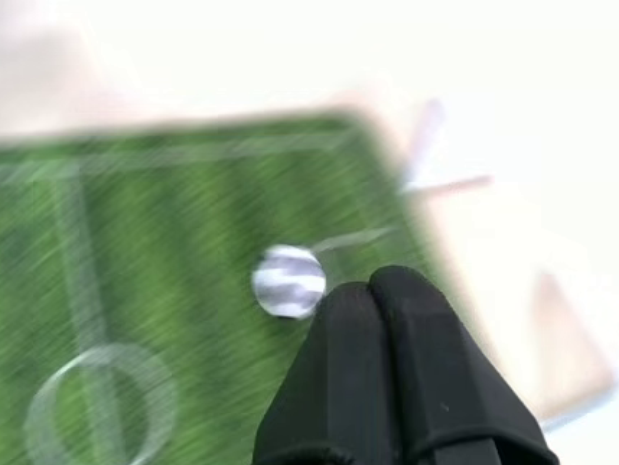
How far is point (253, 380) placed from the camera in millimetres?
170

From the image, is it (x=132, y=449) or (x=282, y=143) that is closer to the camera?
(x=132, y=449)

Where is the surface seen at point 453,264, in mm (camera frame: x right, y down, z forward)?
(53, 12, 204)

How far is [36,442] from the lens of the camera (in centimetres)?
15.1

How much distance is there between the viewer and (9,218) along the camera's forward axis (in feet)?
0.610

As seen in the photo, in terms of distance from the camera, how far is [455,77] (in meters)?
0.274

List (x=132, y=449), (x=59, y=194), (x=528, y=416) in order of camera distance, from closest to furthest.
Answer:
1. (x=528, y=416)
2. (x=132, y=449)
3. (x=59, y=194)

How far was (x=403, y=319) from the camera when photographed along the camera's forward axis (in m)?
0.072

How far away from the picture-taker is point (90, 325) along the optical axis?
0.171m

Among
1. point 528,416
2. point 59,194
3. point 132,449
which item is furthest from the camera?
point 59,194

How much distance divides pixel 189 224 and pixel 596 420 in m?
0.151

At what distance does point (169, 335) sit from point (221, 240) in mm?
38

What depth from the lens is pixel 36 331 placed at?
0.549ft

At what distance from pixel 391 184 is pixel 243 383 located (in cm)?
9.6

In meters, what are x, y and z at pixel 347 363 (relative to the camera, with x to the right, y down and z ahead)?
(0.004, 0.015, 0.067)

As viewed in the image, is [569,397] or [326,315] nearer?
[326,315]

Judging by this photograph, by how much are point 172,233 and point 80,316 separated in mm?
40

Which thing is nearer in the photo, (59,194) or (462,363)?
(462,363)

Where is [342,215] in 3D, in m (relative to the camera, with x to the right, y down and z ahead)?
(0.012, -0.006, 0.208)

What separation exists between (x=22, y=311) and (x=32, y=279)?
0.035ft

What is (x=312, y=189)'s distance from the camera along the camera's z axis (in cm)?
21.3

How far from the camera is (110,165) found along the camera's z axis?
205mm

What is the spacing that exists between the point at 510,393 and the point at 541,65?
0.276 meters
